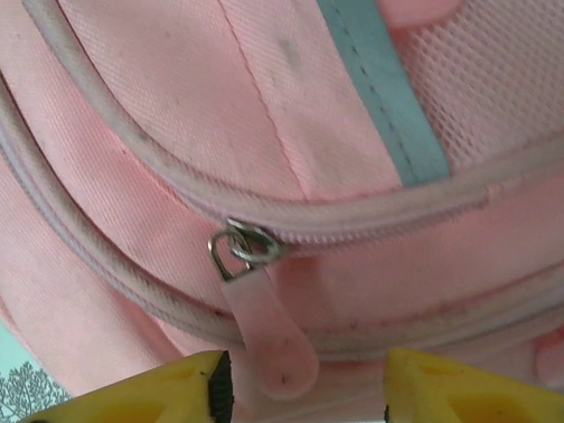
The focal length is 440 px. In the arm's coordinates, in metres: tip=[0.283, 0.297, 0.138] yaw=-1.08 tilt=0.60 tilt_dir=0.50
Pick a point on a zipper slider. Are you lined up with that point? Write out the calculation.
Zipper slider: pixel (283, 360)
Where the gripper would land if it went straight down: (306, 369)
Gap right in the image ≈ -0.004 m
Gap up in the image ≈ 0.002 m
Image right, in the arm's axes = (cos(yaw), sin(yaw)) = (cos(-1.08), sin(-1.08)) = (0.471, -0.882)
Image up, in the arm's axes = (-sin(yaw), cos(yaw)) = (0.882, 0.471)
Move = gap right · image right + gap up · image up = -0.004 · (0.471, -0.882) + 0.002 · (0.882, 0.471) = (0.000, 0.004) m
New position = tip + move = (0.283, 0.297) + (0.000, 0.004) = (0.283, 0.301) m
Length of the move = √(0.000² + 0.004²) = 0.004 m
Lined up (within 0.02 m)? 0.004 < 0.02, so yes
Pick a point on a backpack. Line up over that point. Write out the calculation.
Backpack: pixel (301, 153)
Where the gripper would land if it went straight down: (306, 369)
Gap right in the image ≈ 0.000 m
Gap up in the image ≈ 0.047 m
Image right, in the arm's axes = (cos(yaw), sin(yaw)) = (cos(-1.08), sin(-1.08)) = (0.471, -0.882)
Image up, in the arm's axes = (-sin(yaw), cos(yaw)) = (0.882, 0.471)
Move = gap right · image right + gap up · image up = 0.000 · (0.471, -0.882) + 0.047 · (0.882, 0.471) = (0.041, 0.022) m
New position = tip + move = (0.283, 0.297) + (0.041, 0.022) = (0.324, 0.319) m
Length of the move = √(0.041² + 0.022²) = 0.047 m
Lined up to begin with (within 0.02 m)? 0.047 ≥ 0.02, so no
